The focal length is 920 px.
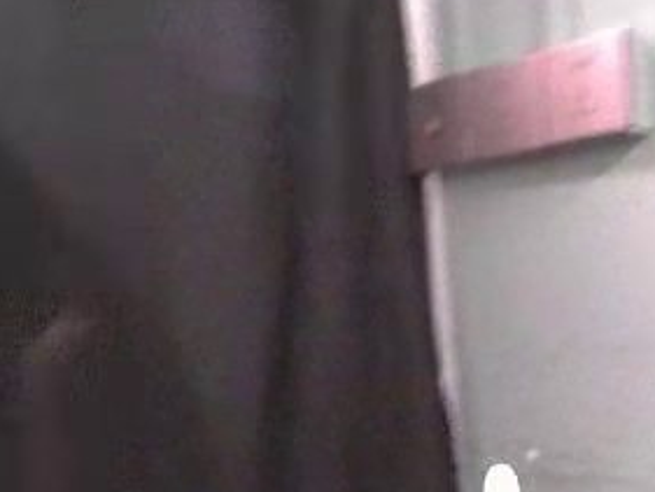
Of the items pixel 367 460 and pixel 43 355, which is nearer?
pixel 43 355

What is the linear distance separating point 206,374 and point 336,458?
16.2 cm

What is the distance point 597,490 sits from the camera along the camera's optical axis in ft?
2.798

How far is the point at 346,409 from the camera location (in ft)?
3.154

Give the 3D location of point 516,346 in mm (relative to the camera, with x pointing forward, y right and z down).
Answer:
(928, 195, 103)

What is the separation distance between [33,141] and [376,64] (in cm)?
35.1

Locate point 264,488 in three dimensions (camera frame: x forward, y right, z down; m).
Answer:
(0.943, -0.064, 0.250)

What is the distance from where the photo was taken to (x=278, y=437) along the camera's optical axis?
0.949 metres

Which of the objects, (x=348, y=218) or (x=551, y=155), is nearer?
(x=551, y=155)

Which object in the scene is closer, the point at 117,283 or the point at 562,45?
the point at 562,45

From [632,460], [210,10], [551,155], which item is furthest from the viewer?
[210,10]

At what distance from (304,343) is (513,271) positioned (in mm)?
230

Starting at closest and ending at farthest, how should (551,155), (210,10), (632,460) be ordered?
(632,460)
(551,155)
(210,10)

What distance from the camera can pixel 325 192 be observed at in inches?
38.55

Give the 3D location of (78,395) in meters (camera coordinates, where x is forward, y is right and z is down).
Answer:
(0.887, -0.232, 0.142)

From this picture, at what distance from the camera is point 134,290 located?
914 mm

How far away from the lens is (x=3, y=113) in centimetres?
86.8

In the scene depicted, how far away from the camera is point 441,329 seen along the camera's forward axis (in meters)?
0.988

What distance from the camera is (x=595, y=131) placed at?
0.809m

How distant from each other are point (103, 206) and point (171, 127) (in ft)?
0.339

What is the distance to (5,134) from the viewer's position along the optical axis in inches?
34.11

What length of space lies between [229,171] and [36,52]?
204 mm

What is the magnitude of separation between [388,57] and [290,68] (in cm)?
10.5
